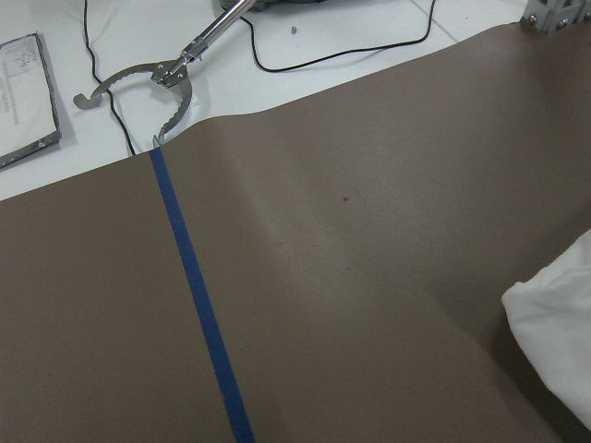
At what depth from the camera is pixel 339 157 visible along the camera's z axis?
1.118ft

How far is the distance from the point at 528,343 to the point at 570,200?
0.387ft

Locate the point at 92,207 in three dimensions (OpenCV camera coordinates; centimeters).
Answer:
(-15.6, -1.3, 33.1)

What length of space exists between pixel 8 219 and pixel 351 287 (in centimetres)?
26.6

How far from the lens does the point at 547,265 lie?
27.8 cm

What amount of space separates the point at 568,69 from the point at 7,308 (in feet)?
1.59

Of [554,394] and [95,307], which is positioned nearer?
[554,394]

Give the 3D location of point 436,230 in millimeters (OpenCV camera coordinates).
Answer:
(98, 4, 299)

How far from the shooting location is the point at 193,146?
1.171 ft

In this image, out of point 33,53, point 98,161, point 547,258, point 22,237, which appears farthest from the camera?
point 33,53

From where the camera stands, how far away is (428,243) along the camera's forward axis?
29.3 cm

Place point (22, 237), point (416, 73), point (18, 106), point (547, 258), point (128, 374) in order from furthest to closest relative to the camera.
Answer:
point (18, 106), point (416, 73), point (22, 237), point (547, 258), point (128, 374)

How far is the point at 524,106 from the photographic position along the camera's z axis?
357 millimetres

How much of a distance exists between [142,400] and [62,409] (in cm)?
4.8

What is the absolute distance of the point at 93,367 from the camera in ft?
0.86

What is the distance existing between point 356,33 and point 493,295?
1.501 feet

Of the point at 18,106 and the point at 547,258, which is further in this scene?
the point at 18,106

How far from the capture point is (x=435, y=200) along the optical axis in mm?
312

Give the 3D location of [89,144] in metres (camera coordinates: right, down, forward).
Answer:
(-0.250, -0.096, 0.519)

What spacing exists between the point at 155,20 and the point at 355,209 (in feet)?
1.72

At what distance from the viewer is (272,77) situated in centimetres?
56.2

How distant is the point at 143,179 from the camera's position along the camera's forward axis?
343 mm

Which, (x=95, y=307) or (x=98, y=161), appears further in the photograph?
(x=98, y=161)
